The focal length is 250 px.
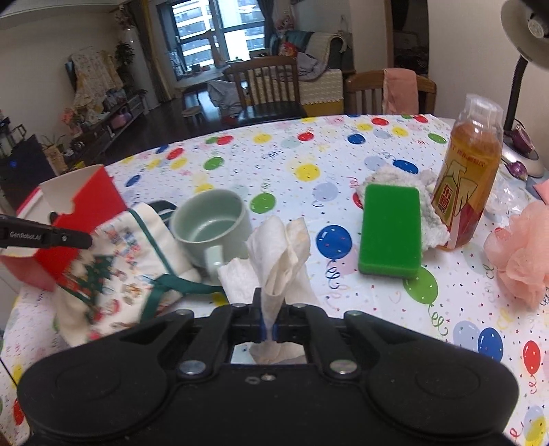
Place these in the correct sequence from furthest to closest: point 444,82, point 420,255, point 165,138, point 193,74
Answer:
point 193,74 > point 165,138 > point 444,82 > point 420,255

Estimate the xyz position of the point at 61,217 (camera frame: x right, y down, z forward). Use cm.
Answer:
(-30.0, -2.5, 28.3)

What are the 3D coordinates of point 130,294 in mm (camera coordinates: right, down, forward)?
(-153, 66, 249)

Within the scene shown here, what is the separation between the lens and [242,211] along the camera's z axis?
263mm

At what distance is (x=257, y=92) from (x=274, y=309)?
6.094 ft

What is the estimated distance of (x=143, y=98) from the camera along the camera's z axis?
3643mm

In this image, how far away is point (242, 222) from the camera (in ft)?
0.848

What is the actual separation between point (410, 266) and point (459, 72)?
957mm

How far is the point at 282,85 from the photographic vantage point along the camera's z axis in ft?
5.241

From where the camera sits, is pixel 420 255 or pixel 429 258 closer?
pixel 420 255

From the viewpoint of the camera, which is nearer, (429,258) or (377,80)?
(429,258)

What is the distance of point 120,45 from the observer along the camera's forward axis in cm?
288.6

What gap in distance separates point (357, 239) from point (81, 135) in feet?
11.124

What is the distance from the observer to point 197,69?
3327 millimetres

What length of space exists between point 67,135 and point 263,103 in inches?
97.48

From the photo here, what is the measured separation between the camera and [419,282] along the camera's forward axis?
9.77 inches

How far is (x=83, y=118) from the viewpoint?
7.888ft

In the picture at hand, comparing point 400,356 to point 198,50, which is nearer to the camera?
point 400,356

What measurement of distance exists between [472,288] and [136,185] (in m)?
0.621

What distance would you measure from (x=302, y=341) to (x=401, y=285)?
0.207 meters

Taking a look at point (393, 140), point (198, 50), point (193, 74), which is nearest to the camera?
point (393, 140)

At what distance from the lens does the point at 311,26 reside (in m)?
2.353

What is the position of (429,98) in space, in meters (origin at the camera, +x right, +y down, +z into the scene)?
(0.701, -0.595, 0.840)
